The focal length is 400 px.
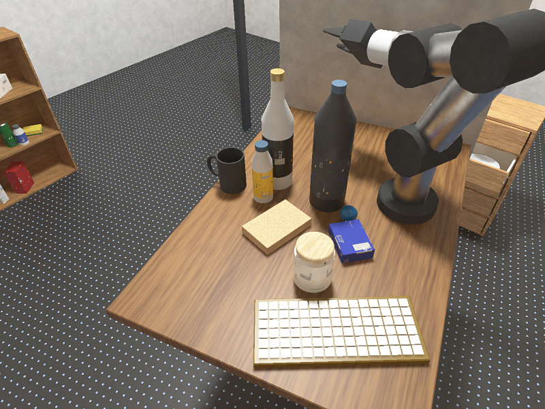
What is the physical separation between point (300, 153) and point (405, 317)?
1.860 ft

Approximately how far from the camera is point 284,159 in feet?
3.159

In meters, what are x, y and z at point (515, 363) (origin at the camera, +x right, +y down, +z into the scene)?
(0.898, 0.588, 1.466)

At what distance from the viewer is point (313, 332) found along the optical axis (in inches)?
27.94

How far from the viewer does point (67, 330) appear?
1.589 metres

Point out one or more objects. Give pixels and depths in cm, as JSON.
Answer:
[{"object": "box", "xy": [351, 241], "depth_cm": 85.2}, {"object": "mug", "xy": [229, 171], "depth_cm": 96.5}, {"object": "jar", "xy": [313, 262], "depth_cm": 72.5}]

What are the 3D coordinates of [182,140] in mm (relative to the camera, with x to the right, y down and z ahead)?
(-590, -420, 2591)

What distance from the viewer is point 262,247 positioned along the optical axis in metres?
0.864

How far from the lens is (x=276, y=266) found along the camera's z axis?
84.1 centimetres

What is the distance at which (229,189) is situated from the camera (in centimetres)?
100.4

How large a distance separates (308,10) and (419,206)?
24.84 inches

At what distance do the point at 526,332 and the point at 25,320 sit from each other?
79.25 inches

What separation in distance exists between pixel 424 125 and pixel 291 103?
0.626 metres

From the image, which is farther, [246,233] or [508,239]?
[508,239]

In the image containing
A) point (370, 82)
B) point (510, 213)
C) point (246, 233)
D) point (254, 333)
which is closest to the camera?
point (254, 333)

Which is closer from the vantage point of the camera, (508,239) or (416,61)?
(416,61)

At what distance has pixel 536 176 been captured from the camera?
2.268 m

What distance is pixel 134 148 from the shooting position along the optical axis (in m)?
2.529
